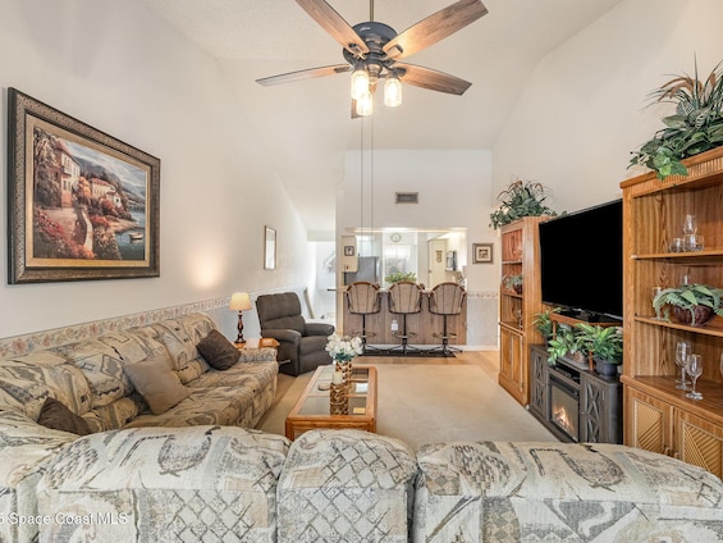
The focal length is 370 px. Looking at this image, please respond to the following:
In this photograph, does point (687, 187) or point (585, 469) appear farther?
point (687, 187)

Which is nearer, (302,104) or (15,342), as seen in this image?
(15,342)

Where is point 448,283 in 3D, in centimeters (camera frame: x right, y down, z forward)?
(132, 18, 557)

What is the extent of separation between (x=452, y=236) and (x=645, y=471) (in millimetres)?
6759

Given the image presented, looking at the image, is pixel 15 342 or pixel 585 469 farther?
pixel 15 342

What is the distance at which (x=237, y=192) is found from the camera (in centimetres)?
511

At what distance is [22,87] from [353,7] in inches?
97.8

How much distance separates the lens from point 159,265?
3.34 meters

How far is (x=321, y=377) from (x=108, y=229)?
2.02 meters

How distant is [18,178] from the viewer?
2036 mm

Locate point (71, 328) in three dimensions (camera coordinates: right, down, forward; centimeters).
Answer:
(-188, 37, 242)

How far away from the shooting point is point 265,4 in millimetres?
3150

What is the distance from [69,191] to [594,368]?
3.73 m

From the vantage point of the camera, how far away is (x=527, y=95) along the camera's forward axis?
4700 mm

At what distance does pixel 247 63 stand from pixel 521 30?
3.02 meters

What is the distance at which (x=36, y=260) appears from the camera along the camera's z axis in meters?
2.16

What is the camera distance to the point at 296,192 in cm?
789

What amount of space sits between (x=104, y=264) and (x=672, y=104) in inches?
162

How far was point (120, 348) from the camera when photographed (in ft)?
8.25

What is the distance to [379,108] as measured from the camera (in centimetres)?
530

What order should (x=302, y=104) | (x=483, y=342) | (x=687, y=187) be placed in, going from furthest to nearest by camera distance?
1. (x=483, y=342)
2. (x=302, y=104)
3. (x=687, y=187)

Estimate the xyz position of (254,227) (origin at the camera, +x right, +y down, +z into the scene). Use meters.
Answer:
(-1.67, -0.69, 5.78)

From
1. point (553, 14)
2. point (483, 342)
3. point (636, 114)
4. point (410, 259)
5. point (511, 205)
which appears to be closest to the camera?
point (636, 114)
